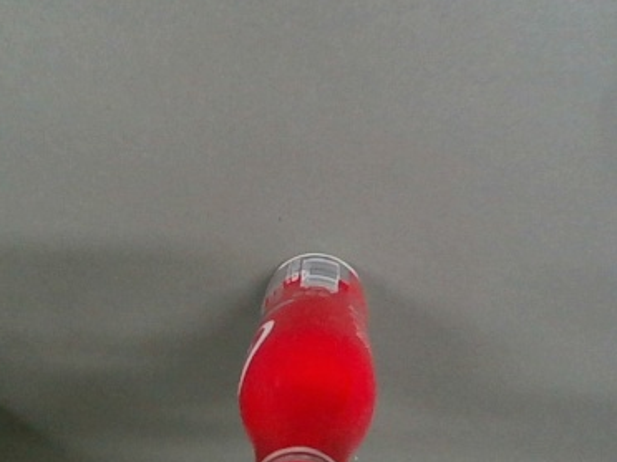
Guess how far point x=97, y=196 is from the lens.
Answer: 325 millimeters
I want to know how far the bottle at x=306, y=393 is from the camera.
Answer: 204 millimeters
